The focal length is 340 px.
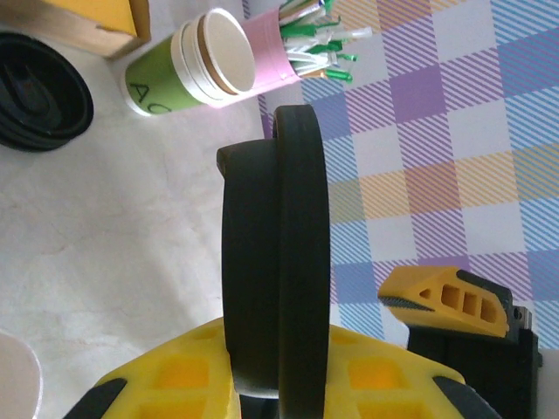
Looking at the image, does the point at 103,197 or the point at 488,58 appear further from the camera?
the point at 488,58

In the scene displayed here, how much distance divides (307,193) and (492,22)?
2.269ft

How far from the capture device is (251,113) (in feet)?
2.218

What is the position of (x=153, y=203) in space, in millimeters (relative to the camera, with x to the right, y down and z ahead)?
(-150, -8, 424)

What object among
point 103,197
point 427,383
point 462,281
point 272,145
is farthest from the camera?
point 103,197

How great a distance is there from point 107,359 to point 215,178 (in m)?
0.292

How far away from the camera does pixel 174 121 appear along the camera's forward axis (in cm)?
47.6

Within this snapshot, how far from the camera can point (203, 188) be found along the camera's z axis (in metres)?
0.515

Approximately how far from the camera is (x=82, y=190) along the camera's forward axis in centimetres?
34.4

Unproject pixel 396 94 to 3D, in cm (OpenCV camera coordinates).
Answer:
(23.0, -22.0, 64.7)

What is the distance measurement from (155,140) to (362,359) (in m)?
0.426

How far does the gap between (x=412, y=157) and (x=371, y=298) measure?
297 millimetres

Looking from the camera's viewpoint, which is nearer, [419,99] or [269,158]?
[269,158]

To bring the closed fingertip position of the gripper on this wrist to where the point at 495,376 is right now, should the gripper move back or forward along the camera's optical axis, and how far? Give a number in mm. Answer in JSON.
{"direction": "forward", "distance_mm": 86}

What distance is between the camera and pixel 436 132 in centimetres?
62.5

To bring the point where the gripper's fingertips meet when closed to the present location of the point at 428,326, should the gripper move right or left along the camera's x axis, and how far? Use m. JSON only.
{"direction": "right", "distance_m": 0.088}

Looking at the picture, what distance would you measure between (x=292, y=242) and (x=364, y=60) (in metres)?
0.694

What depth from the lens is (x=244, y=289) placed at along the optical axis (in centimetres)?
6.9

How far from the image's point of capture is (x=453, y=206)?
2.056 feet

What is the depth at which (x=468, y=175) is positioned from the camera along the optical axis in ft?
2.001

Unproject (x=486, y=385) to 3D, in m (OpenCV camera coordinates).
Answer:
(0.112, 0.093, 0.180)

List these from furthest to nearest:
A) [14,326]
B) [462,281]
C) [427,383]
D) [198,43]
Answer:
[198,43] > [14,326] > [462,281] > [427,383]

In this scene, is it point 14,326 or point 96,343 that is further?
point 96,343

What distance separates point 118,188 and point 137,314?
144mm

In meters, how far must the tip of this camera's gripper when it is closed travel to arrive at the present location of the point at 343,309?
0.691

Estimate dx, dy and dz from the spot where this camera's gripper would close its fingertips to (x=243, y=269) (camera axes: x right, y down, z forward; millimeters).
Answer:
(-7, -23, -23)

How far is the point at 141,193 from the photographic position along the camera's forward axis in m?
0.410
